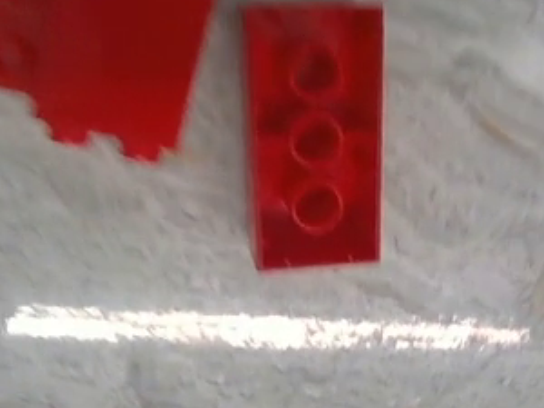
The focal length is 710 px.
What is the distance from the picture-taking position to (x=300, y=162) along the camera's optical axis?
172 millimetres

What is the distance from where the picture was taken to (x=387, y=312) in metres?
0.210

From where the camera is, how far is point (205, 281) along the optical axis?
0.200m

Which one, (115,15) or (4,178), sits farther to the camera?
(4,178)

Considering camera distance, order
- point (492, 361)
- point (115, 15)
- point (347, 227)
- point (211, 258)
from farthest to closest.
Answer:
point (492, 361) > point (211, 258) > point (347, 227) > point (115, 15)

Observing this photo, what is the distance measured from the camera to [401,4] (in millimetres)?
187

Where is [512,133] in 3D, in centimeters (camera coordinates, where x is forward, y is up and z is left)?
(20.1, 2.0, -6.9)

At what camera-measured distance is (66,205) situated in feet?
0.621

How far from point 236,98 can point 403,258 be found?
67 millimetres

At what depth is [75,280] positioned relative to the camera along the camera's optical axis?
195mm

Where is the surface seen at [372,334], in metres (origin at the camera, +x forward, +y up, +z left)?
(0.212, -0.039, -0.030)

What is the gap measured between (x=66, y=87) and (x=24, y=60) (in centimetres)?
1.6

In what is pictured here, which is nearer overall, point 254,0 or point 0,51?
point 0,51

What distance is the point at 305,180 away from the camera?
0.572ft

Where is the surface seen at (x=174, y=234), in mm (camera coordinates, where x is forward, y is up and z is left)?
(195, -9, 26)

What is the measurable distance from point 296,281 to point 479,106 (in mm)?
72

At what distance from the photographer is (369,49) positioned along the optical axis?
6.63 inches

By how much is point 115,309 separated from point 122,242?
2.0 cm

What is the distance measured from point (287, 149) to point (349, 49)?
2.7 centimetres

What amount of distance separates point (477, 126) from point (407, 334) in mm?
66

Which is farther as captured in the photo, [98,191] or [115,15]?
[98,191]

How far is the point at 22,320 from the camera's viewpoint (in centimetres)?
19.6

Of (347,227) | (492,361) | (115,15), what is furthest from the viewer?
(492,361)
